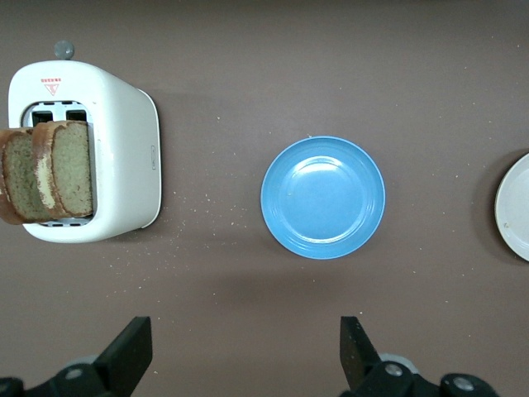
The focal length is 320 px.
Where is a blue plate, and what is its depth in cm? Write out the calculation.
Pixel: (322, 192)
Endpoints: (261, 197), (384, 197)
Apparent span = 384 − 261 = 123 px
Actual span ≈ 19.8 cm
Distance = focal length × actual span / apparent span = 320 × 19.8 / 123 = 51.5 cm
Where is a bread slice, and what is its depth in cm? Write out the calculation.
Pixel: (61, 159)
Endpoints: (58, 122), (65, 217)
Apparent span = √((65 − 58)² + (217 − 122)²) = 95 px
Actual span ≈ 9.7 cm
Distance = focal length × actual span / apparent span = 320 × 9.7 / 95 = 32.7 cm
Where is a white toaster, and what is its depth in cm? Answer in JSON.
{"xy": [50, 90], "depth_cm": 37.3}
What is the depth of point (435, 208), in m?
0.534
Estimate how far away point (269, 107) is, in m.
0.526
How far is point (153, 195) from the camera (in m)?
0.499
